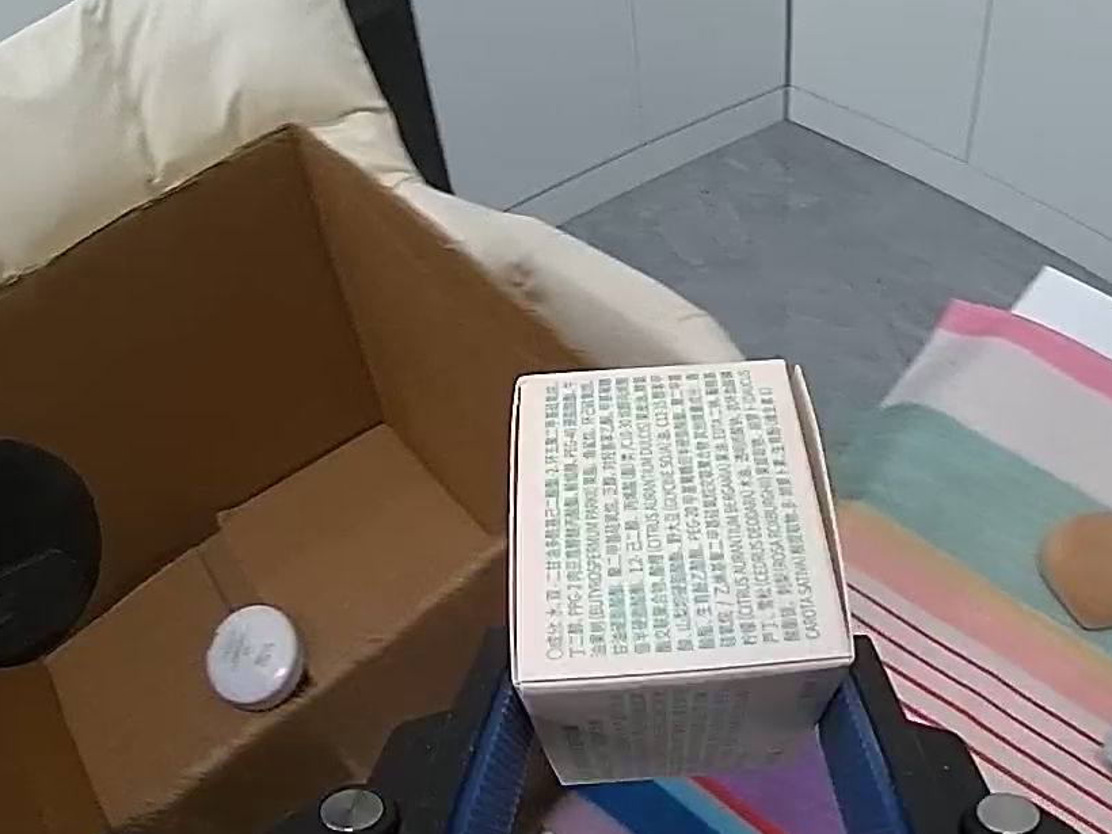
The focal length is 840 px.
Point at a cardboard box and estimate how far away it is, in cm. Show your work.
Position in the image: (682, 633)
Edges: (512, 581), (839, 560)
Apparent size = sqrt((839 - 512)**2 + (581 - 560)**2) = 328 px
Physical size ~ 4.2 cm
Distance = focal length * physical size / apparent size = 840 * 4.2 / 328 = 10.8 cm
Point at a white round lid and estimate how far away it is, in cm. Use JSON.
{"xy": [254, 663], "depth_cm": 38.5}
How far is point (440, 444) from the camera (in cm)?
44.7
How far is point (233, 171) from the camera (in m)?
0.35
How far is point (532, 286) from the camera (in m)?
0.45
